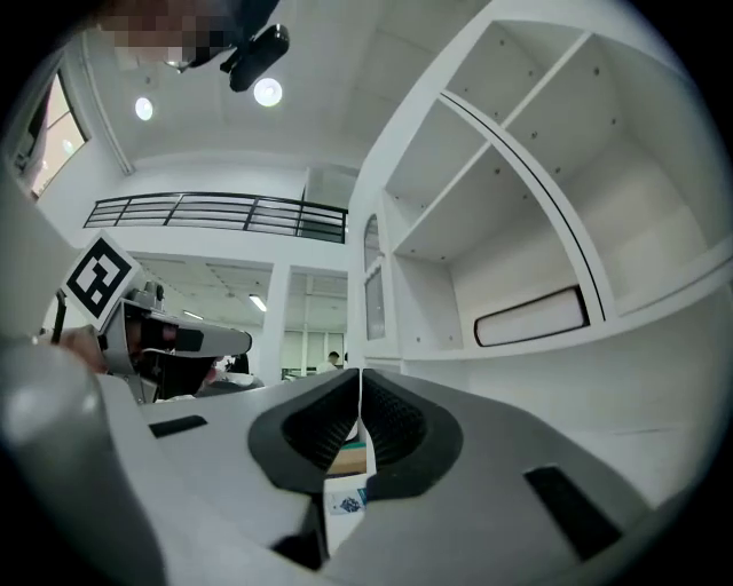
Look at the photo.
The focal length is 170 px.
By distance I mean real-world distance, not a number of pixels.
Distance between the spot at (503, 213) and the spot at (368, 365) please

Close to 71 centimeters.

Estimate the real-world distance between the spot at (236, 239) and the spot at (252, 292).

It comes to 184 centimeters.

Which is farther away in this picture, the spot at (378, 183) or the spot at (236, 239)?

The spot at (236, 239) is more distant.

